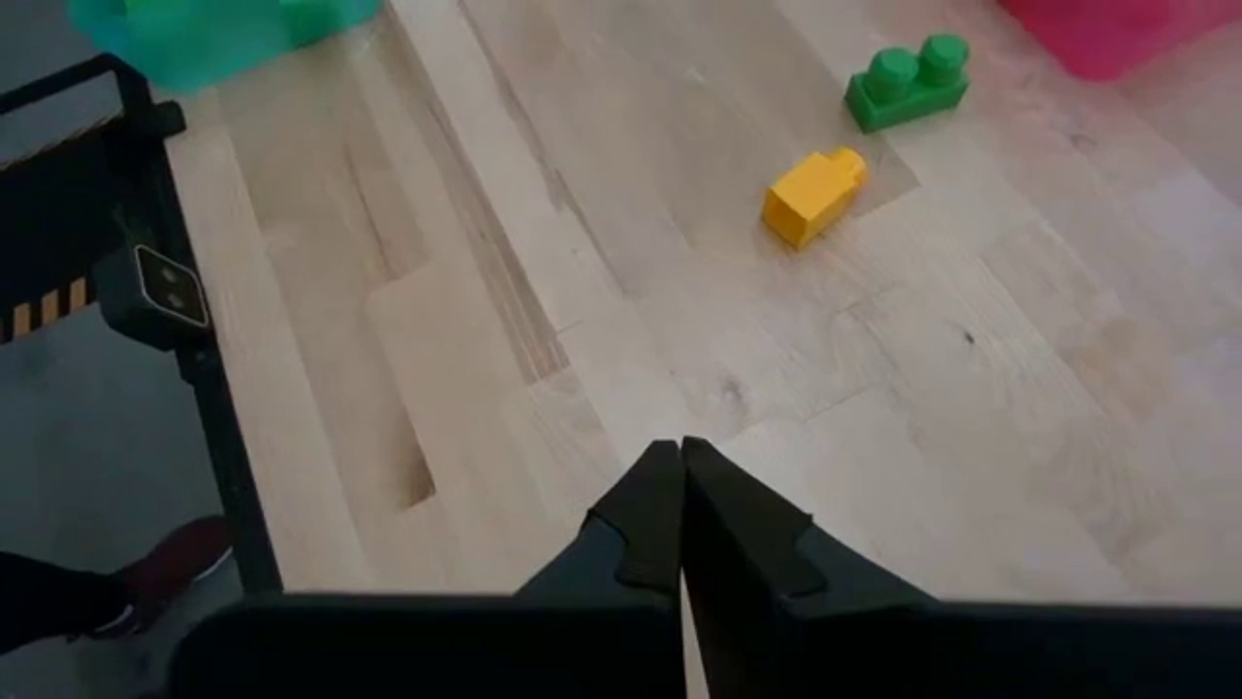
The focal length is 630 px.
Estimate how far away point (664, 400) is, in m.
0.34
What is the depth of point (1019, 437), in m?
0.32
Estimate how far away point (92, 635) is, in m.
1.08
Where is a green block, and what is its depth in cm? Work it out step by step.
Position in the image: (913, 86)
Edge pixels: (899, 49), (920, 116)
Size in the image = √((920 - 899)² + (116 - 49)²) = 70 px
Real size ≈ 4.2 cm
Distance = focal length × real size / size in the image = 630 × 4.2 / 70 = 37.8 cm
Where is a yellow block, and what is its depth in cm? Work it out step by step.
Position in the image: (812, 193)
Edge pixels: (773, 228), (861, 155)
Size in the image = √((861 - 773)² + (228 - 155)²) = 114 px
Real size ≈ 6.2 cm
Distance = focal length × real size / size in the image = 630 × 6.2 / 114 = 34.3 cm
